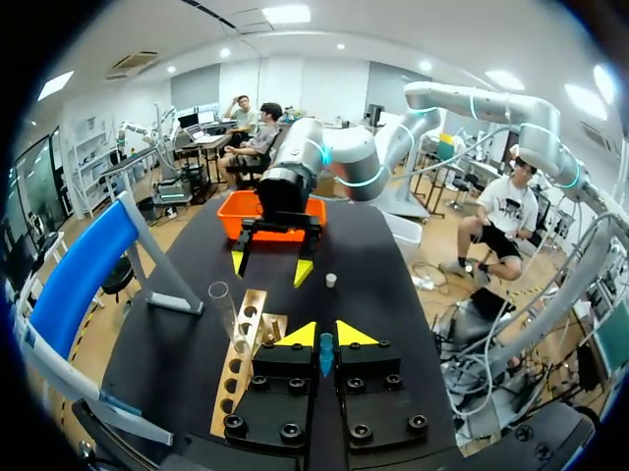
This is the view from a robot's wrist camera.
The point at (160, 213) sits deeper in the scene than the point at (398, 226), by 0.28 m.
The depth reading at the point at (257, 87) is 3.83 m.
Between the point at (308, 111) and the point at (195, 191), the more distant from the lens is the point at (308, 111).
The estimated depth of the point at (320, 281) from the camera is 0.48 m.
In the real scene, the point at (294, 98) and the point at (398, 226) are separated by 4.32 m, point to point.
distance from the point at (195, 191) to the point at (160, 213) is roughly 0.56 m
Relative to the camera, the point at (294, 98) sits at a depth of 4.08 m.
